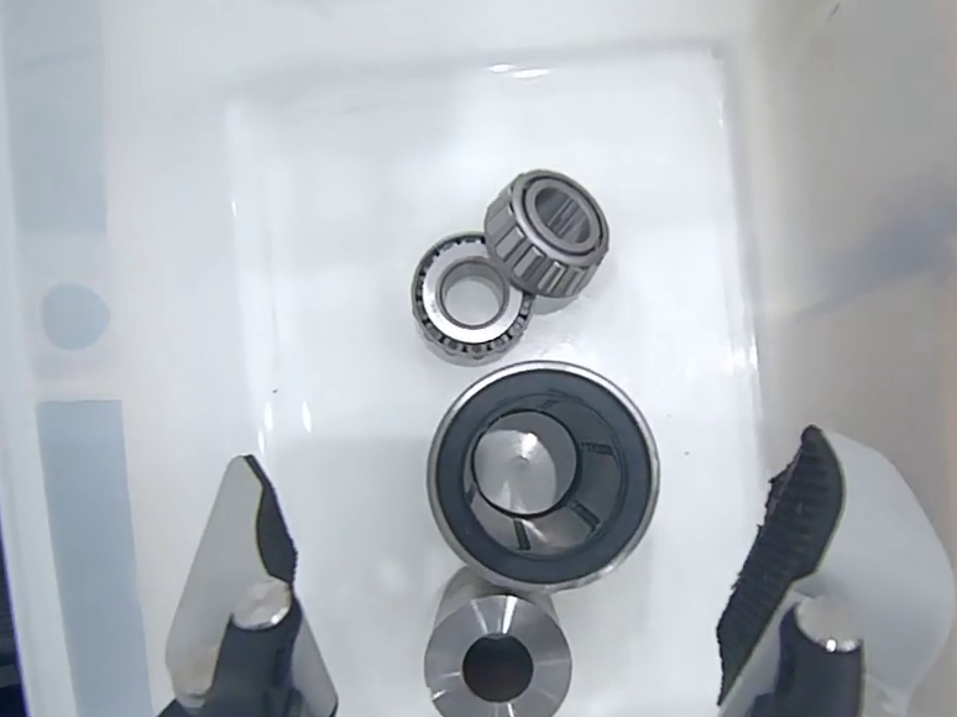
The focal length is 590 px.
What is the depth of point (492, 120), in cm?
19.3
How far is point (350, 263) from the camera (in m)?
0.194
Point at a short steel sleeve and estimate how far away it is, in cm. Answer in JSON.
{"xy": [497, 666], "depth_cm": 14.8}
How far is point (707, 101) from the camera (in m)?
0.194
